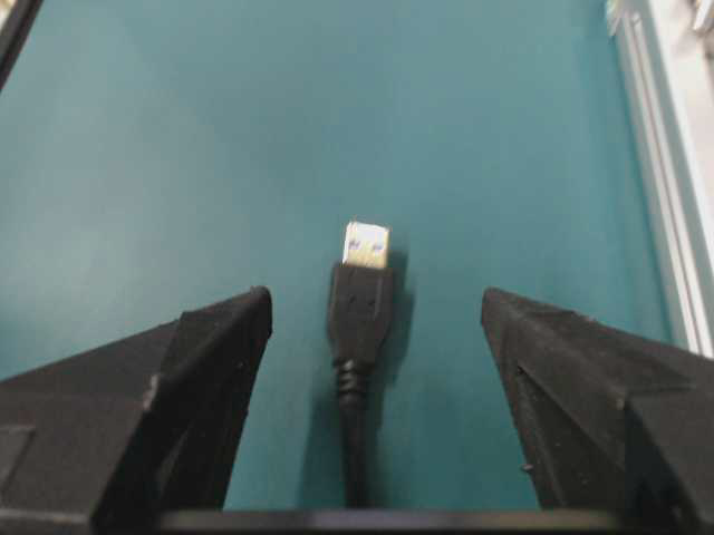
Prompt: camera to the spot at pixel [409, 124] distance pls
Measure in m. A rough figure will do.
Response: That's 0.22 meters.

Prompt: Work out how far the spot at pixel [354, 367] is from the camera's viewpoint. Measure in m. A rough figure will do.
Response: 0.17 meters or so.

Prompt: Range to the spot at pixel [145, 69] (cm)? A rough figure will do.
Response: Depth: 23 centimeters.

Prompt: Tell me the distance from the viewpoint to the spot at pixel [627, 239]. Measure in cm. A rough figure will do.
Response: It's roughly 20 centimeters from the lens.

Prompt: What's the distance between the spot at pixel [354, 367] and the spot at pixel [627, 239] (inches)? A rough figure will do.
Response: ~3 inches

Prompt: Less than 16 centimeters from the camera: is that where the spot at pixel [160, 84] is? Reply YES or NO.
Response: NO.

